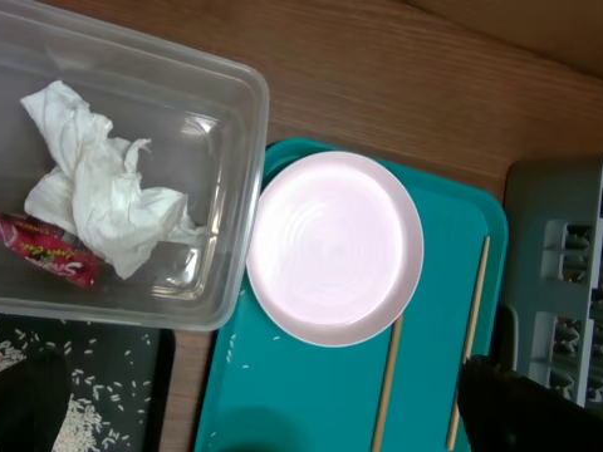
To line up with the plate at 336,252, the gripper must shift right.
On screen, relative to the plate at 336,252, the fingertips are lower.
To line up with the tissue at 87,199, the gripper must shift left.
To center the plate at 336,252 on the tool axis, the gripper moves 68 millimetres to the right and 130 millimetres down.
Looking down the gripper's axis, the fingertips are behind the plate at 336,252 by 285 millimetres.
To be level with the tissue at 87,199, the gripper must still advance 208 millimetres.
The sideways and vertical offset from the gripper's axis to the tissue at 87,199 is 133 millimetres to the left and 41 millimetres down.
